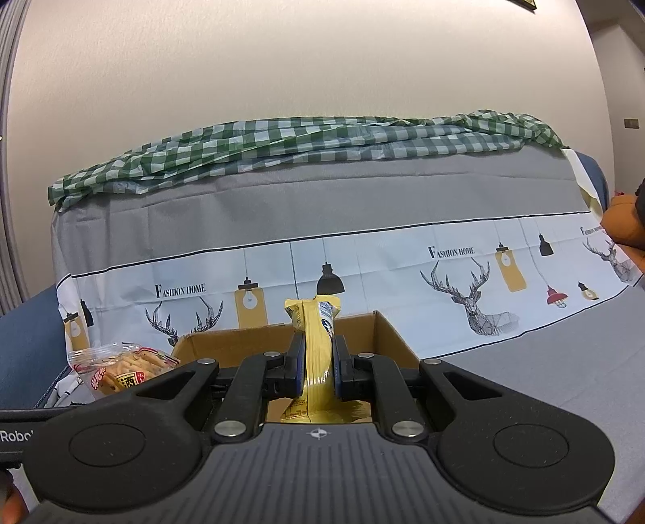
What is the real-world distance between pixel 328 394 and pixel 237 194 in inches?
22.80

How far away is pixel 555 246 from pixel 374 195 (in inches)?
22.03

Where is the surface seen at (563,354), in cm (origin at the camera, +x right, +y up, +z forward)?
(45.4, -15.7, 40.7)

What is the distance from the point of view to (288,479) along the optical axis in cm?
4.4

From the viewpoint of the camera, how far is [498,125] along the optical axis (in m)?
0.72

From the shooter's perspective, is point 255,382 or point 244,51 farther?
point 244,51

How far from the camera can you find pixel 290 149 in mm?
629

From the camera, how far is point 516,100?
33.02 inches

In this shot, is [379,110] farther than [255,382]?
Yes

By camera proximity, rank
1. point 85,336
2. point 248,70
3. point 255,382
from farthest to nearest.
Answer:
1. point 248,70
2. point 85,336
3. point 255,382

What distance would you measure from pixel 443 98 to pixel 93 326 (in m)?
1.19

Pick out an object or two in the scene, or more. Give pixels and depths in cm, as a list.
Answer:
- cloth (403, 266): 63.7 cm
- yellow snack packet (317, 343): 12.6 cm

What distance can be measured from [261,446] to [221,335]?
0.36 metres

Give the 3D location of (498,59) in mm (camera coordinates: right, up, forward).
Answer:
(696, 814, 795)

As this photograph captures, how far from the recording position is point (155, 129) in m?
0.71

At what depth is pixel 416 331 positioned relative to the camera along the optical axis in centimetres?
57.9

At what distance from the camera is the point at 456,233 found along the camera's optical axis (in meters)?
0.66

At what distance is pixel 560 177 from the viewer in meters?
0.76
